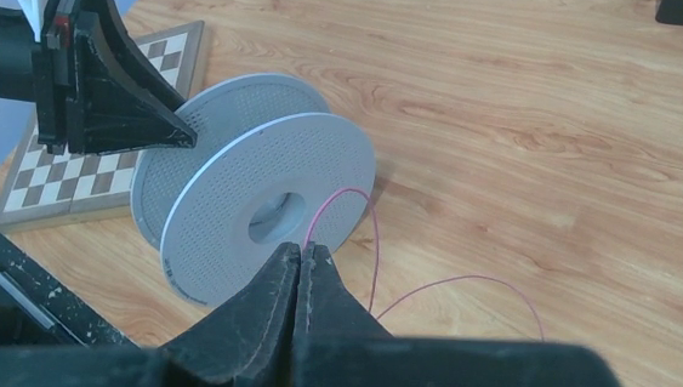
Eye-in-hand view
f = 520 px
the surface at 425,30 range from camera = 61.1 cm
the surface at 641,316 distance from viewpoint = 40.2 cm
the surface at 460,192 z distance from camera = 49.9 cm
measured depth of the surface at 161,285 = 56.1 cm
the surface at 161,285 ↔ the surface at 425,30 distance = 41.6 cm
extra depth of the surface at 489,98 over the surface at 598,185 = 7.8 cm
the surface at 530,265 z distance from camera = 44.6 cm
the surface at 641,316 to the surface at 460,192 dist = 17.7 cm
